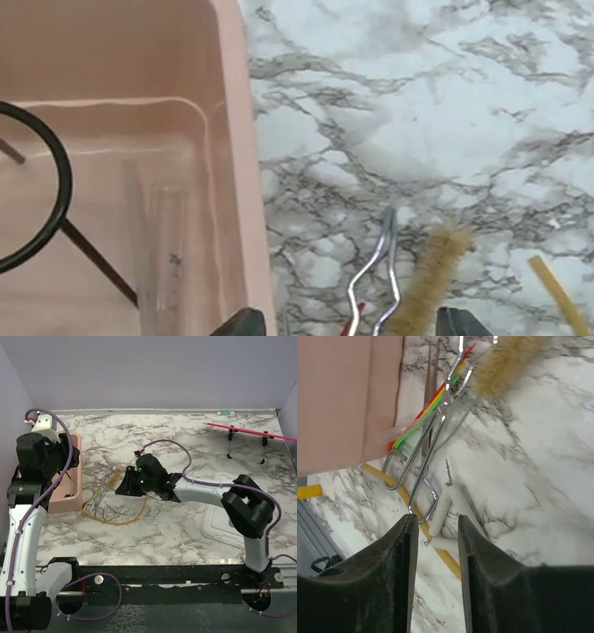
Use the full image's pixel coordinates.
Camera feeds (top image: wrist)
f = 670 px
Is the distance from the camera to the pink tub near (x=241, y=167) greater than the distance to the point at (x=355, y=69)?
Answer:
No.
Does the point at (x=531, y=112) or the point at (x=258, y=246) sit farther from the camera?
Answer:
point at (x=531, y=112)
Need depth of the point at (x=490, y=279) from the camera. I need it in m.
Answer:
0.443
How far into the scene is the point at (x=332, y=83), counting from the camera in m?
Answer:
0.486
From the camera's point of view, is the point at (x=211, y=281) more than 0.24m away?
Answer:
Yes.
